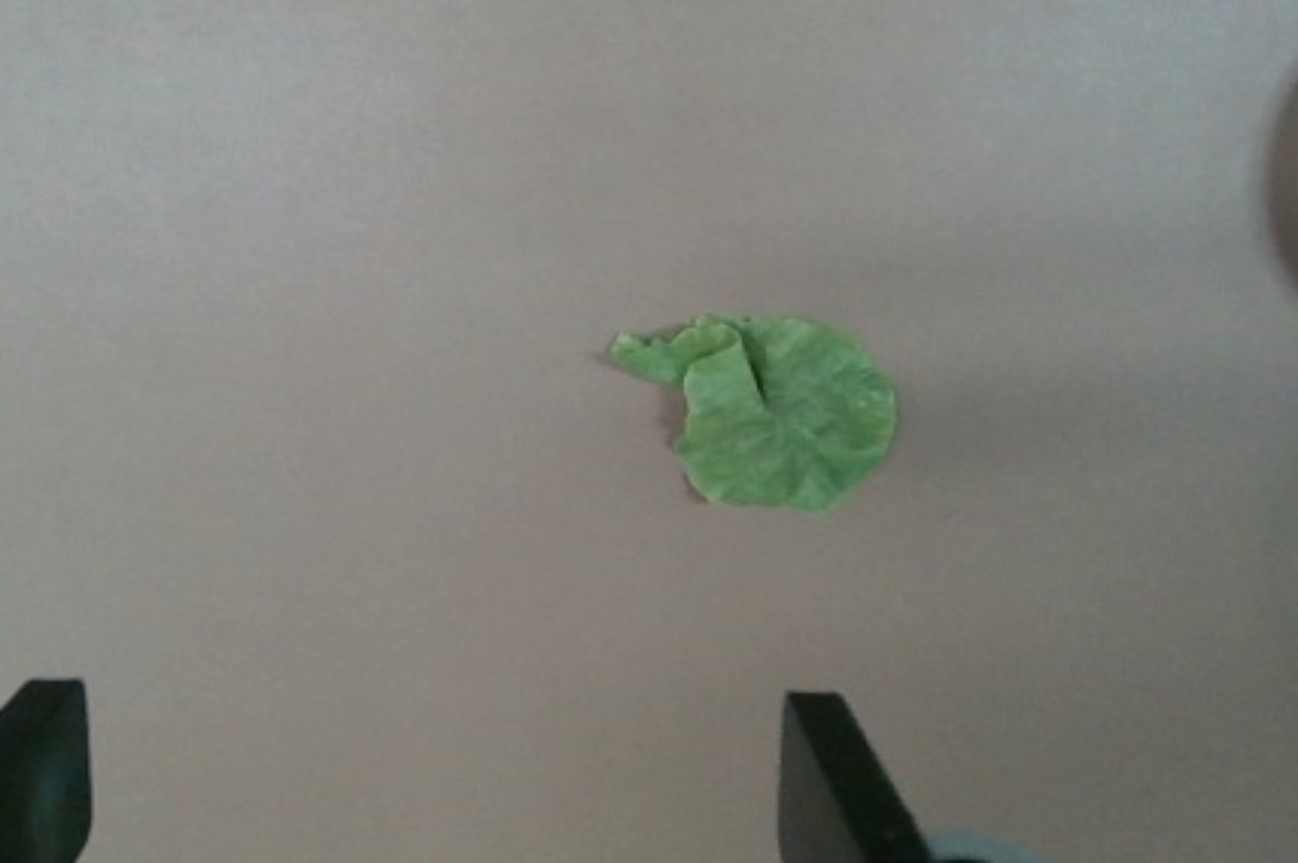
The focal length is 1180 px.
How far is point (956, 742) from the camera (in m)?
0.65
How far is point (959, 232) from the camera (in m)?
0.62
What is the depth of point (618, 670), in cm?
64.9
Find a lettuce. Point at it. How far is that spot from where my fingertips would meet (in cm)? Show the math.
Where the fingertips would meet: pixel (437, 750), depth ≈ 16.4 cm
Lettuce: pixel (773, 411), depth ≈ 62.5 cm
Ahead = object depth - fingertip depth = 62.5 - 16.4 = 46.1 cm
Right of the fingertips ≈ 14.9 cm
Down from the fingertips ≈ -0.6 cm
Total distance = √(ahead² + right² + down²) = √(46.1² + 14.9² + (-0.6)²) = 48.5 cm
